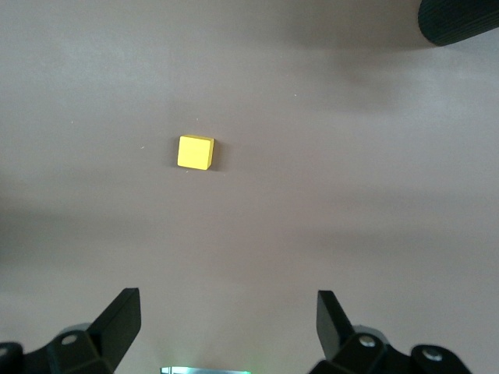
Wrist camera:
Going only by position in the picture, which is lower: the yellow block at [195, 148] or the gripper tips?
the gripper tips
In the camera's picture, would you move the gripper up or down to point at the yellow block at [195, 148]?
up
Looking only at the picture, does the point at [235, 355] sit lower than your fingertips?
yes
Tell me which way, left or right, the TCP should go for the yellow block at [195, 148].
left
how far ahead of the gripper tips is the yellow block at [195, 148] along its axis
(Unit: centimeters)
33.9 centimeters
